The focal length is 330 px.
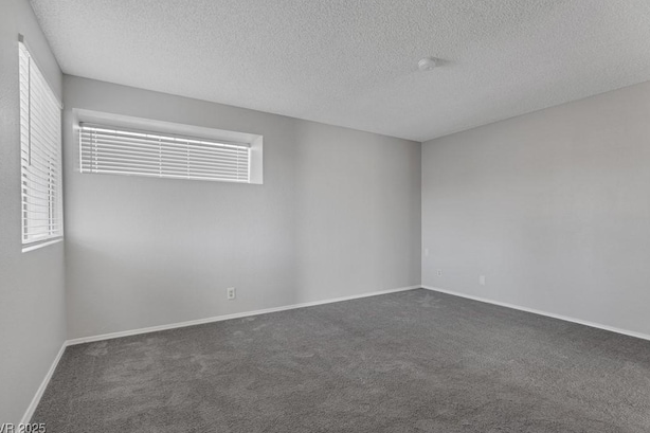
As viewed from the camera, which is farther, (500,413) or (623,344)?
(623,344)

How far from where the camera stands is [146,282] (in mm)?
3376

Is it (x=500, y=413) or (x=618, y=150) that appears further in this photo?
(x=618, y=150)

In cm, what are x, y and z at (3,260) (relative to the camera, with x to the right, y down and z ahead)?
(-154, 21, 157)

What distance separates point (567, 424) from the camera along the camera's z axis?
1878 millimetres

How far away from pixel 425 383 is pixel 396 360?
1.34ft

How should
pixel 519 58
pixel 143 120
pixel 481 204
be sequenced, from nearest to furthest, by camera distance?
pixel 519 58
pixel 143 120
pixel 481 204

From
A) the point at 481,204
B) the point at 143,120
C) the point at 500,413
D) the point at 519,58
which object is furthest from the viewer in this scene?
the point at 481,204

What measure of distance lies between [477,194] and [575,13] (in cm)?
287

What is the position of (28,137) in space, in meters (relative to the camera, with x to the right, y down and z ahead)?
(-1.88, -0.50, 2.07)

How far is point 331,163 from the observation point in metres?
4.68

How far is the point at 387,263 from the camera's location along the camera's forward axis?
206 inches

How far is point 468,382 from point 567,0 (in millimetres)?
2579

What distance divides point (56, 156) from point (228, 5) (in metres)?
2.02

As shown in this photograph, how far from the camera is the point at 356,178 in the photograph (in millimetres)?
4916

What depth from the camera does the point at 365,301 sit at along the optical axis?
4688 millimetres

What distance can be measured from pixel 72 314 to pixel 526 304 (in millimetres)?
5034

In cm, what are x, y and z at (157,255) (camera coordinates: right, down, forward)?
(-176, 41, 343)

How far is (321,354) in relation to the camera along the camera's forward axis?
2838 millimetres

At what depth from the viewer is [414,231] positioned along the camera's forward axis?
18.1 ft

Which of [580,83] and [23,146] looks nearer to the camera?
[23,146]

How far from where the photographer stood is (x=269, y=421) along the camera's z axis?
1.89 m

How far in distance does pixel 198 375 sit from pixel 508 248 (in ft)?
13.0
